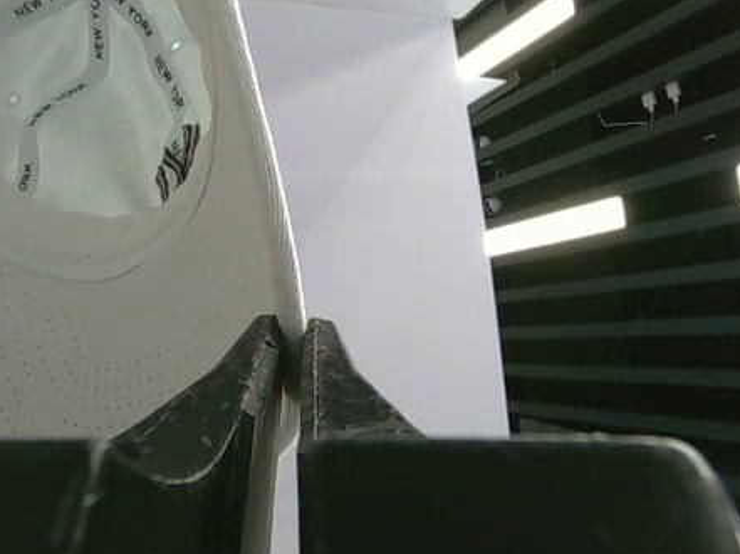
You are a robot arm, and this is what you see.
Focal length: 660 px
Please report how much more distance separates the camera from the spot at (521, 261) than from the spot at (22, 403). About 2.40 m.
Who is nearer to the camera, the spot at (4, 261) or the spot at (628, 252)? The spot at (4, 261).
Not the pixel distance, the real one: how far is the spot at (636, 420) from the spot at (614, 88)? About 1.09 m.
whether the spot at (636, 420) is farther from the viewer than the spot at (284, 175)
(Y/N) Y.
Tell me the distance from the viewpoint to the spot at (614, 88). About 2.15 m.
Report the point-to-point distance between the spot at (22, 403) and the spot at (628, 252). About 2.20 m.
Estimate, in the real 3D scene, the distance from the spot at (4, 261) to the spot at (284, 175). About 0.66 m.
